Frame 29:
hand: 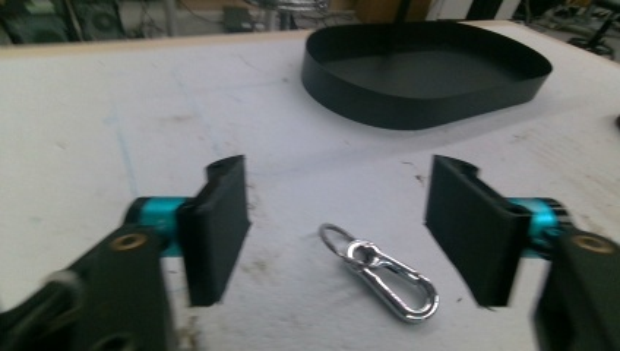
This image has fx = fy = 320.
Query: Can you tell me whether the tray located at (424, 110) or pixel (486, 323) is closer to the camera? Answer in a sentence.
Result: Between pixel (486, 323) and the tray located at (424, 110), the nearer to the camera turns out to be pixel (486, 323).
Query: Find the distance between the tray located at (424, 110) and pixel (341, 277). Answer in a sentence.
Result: The segment joining the tray located at (424, 110) and pixel (341, 277) has a length of 15.9 cm.
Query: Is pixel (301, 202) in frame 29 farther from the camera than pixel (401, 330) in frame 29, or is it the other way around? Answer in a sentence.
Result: Comparing pixel (301, 202) in frame 29 with pixel (401, 330) in frame 29, the object at greater depth is pixel (301, 202) in frame 29.
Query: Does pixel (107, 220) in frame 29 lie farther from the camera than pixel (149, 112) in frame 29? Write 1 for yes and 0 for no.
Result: 0
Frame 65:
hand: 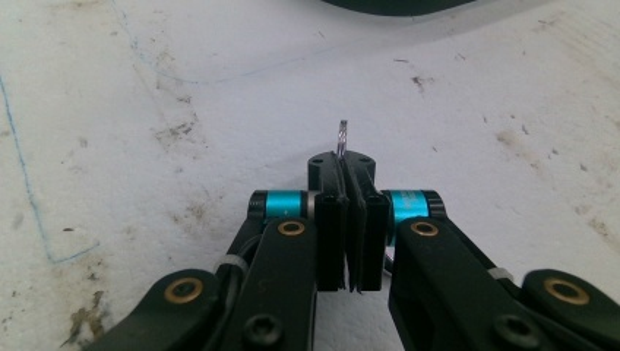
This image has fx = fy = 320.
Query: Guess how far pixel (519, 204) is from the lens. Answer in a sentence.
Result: The camera is separated from pixel (519, 204) by 13.3 cm.
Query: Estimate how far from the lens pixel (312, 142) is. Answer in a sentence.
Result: The image puts pixel (312, 142) at a depth of 13.5 cm.
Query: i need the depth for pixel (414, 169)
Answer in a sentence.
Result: In this image, the depth of pixel (414, 169) is roughly 13.6 cm.
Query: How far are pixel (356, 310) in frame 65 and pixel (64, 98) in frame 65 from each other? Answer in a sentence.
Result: Measured in 3D, the distance from pixel (356, 310) in frame 65 to pixel (64, 98) in frame 65 is 14.1 cm.
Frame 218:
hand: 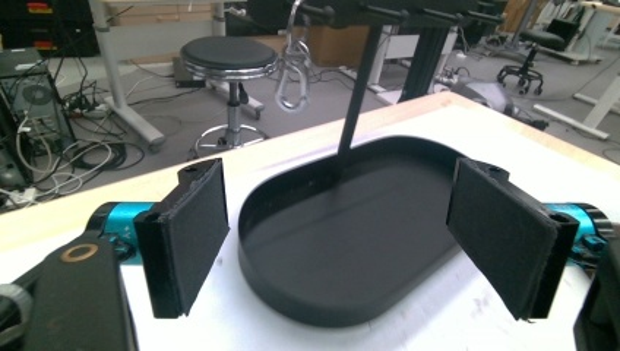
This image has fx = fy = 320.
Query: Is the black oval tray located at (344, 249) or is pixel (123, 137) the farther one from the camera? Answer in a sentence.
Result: Of the black oval tray located at (344, 249) and pixel (123, 137), the one farther from the camera is pixel (123, 137).
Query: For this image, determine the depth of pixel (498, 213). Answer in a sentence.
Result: From where the picture was taken, pixel (498, 213) is about 8.3 cm away.
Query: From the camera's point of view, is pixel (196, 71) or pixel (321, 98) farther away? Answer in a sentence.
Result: Between pixel (321, 98) and pixel (196, 71), the more distant from the lens is pixel (321, 98).
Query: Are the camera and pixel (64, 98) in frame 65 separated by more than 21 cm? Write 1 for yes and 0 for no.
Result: 0
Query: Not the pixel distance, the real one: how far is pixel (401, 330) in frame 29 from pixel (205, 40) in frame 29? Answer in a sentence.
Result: Measured point to point, pixel (401, 330) in frame 29 and pixel (205, 40) in frame 29 are 33.5 cm apart.
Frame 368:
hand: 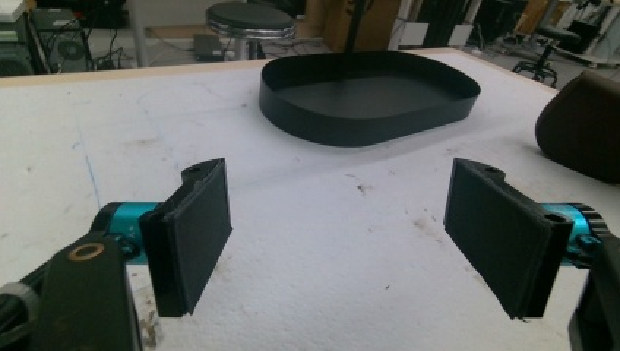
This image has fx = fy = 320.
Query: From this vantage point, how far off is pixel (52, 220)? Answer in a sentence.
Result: The range from the camera to pixel (52, 220) is 18.4 cm.
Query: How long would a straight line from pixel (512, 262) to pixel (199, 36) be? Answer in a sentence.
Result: The Euclidean distance from pixel (512, 262) to pixel (199, 36) measures 252.6 cm.
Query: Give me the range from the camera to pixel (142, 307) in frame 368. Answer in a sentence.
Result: As far as I can tell, pixel (142, 307) in frame 368 is 15.3 cm from the camera.
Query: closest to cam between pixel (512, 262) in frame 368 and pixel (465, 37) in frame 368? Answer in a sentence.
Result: Weighing pixel (512, 262) in frame 368 against pixel (465, 37) in frame 368 for camera distance, the nearer is pixel (512, 262) in frame 368.
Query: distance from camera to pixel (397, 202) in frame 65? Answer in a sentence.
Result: Pixel (397, 202) in frame 65 sits 8.3 cm from the camera.
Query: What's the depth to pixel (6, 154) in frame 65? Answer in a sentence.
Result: The image puts pixel (6, 154) in frame 65 at a depth of 11.4 cm.
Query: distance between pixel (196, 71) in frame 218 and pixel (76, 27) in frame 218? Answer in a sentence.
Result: The direct distance between pixel (196, 71) in frame 218 and pixel (76, 27) in frame 218 works out to 161.3 cm.
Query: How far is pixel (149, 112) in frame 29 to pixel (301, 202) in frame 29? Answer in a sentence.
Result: Measured in 3D, the distance from pixel (149, 112) in frame 29 to pixel (301, 202) in frame 29 is 13.9 cm.
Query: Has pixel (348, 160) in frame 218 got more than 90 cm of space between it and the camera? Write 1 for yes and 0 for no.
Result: 0
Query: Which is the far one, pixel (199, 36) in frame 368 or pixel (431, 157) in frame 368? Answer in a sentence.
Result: As for pixel (199, 36) in frame 368 and pixel (431, 157) in frame 368, the farther away is pixel (199, 36) in frame 368.
